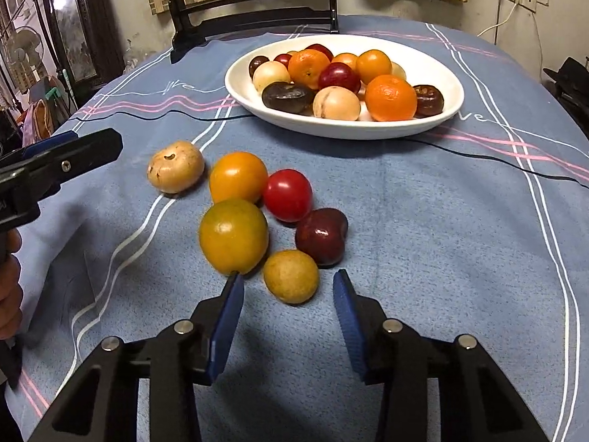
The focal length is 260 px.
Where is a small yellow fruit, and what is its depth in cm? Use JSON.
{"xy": [291, 276], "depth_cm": 11.7}
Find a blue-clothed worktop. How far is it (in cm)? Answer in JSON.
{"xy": [441, 231], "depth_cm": 14.1}
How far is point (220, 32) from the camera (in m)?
0.457
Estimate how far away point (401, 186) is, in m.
0.168
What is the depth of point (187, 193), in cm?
19.2
